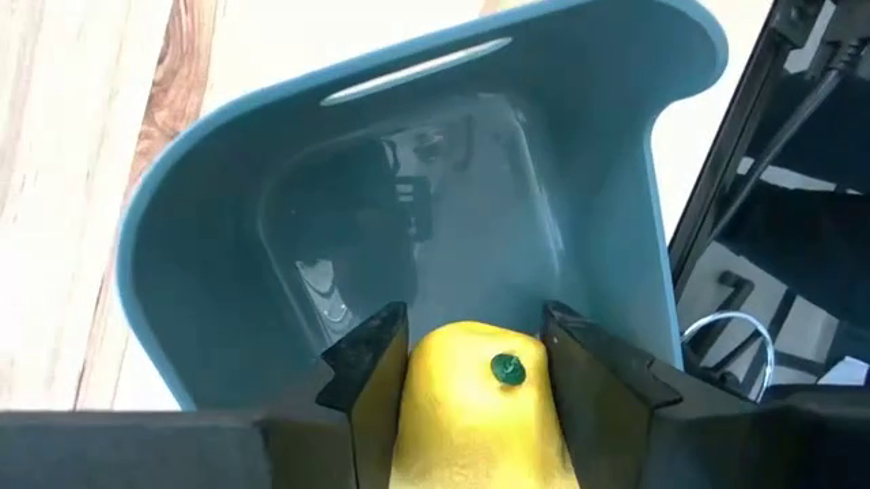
Which side of the blue bin at [427, 177] are the jaws on in the picture, left or right?
1) right
2) left
1) right
Measured from the camera's view, what's the offset of the blue bin at [427, 177] from the yellow fruit at [479, 440] in left/right, up/down and forward/back?
1) left 0.012 m, up 0.063 m, forward 0.090 m
2) left 0.012 m, down 0.063 m, forward 0.090 m
1) left 0.012 m, up 0.063 m, forward 0.090 m
